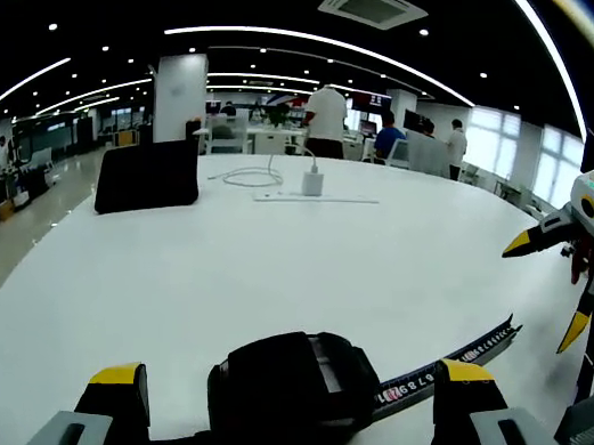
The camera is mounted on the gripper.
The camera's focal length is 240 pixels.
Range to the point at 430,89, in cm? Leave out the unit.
481.0

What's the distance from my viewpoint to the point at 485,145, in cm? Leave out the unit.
425.9

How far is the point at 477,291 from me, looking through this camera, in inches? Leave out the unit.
10.4

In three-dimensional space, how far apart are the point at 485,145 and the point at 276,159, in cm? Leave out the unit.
582.1

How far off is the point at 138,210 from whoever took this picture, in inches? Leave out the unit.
15.5

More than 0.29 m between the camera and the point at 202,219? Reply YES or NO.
YES

